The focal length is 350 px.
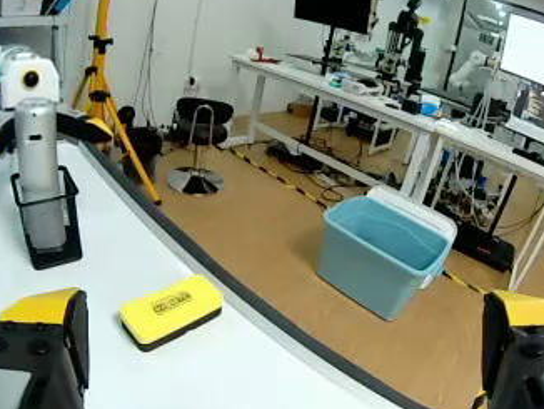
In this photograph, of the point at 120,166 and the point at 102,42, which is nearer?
the point at 102,42

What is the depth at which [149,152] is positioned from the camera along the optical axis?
2.071m

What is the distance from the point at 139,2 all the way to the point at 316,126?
2322mm

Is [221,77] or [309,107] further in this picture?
[309,107]

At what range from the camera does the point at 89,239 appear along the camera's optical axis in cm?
43.8

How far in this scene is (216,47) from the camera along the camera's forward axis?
2909 mm

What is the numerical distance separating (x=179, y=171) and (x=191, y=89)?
102.5 centimetres

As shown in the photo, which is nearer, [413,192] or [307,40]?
[413,192]

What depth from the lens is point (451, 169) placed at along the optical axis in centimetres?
270.3

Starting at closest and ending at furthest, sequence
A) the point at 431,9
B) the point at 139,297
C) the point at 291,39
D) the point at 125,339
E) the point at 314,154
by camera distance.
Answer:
the point at 125,339 < the point at 139,297 < the point at 314,154 < the point at 291,39 < the point at 431,9

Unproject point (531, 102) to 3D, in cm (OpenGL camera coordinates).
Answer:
(151.5, 52.7, -157.8)

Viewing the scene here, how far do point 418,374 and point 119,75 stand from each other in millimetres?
2658

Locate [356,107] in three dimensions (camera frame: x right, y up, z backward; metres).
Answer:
(0.464, 0.524, -1.839)

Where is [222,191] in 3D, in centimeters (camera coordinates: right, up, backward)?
(-31.4, 8.2, -223.4)

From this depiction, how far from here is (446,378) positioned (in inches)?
46.26

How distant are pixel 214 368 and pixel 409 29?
3907 millimetres

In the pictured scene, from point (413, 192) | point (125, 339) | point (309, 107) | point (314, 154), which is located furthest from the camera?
point (309, 107)

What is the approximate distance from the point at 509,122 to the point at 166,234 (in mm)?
1859

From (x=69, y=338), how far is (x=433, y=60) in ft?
20.143

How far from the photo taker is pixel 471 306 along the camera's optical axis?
156.0 centimetres

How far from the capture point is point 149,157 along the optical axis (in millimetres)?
2087

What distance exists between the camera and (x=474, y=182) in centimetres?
250.3

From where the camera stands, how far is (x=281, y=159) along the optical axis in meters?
2.852
